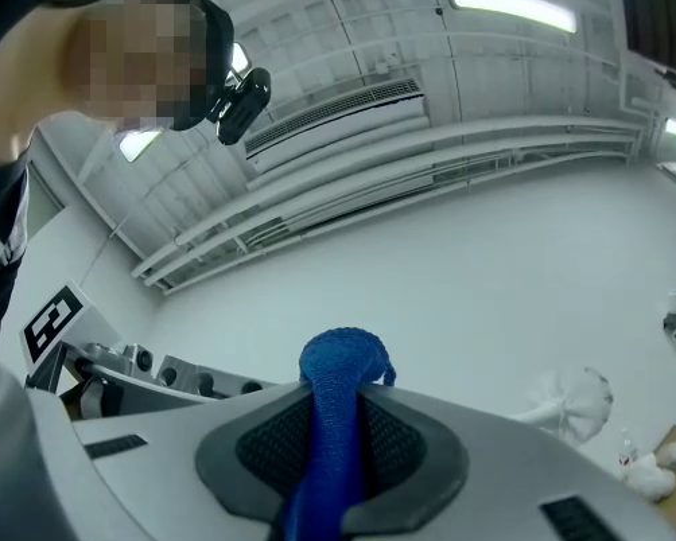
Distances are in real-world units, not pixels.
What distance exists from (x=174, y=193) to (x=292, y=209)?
127.8cm

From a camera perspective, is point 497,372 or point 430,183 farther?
point 430,183

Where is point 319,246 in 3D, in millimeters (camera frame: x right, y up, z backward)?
(-140, 183, -1556)

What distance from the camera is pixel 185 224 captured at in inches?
72.15

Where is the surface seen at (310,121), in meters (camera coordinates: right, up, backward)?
(-0.183, 0.990, -1.187)

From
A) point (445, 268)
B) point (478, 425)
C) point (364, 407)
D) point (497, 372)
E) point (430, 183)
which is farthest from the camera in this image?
point (430, 183)

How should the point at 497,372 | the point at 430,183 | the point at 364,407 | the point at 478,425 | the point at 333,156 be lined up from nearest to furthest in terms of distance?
the point at 478,425, the point at 364,407, the point at 497,372, the point at 333,156, the point at 430,183

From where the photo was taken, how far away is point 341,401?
89 millimetres

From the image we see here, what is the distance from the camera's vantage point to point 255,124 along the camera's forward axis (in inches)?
52.48

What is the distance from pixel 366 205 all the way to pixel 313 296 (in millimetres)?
882

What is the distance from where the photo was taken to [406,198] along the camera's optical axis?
146.1 centimetres

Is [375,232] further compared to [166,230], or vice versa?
[166,230]

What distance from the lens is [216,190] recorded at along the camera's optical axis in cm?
166.2

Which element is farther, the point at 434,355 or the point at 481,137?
the point at 481,137

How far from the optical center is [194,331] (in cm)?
143.4

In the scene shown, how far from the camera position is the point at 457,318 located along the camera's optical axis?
822mm

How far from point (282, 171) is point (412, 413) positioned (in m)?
1.577

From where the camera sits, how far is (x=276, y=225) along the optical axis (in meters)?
1.670

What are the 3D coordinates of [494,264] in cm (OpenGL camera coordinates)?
(83.7, 4.2, -92.6)

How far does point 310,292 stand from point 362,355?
46.39 inches

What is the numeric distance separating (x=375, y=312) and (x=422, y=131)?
1219 millimetres

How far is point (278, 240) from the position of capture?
67.79 inches

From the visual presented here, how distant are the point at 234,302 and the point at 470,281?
1599 millimetres
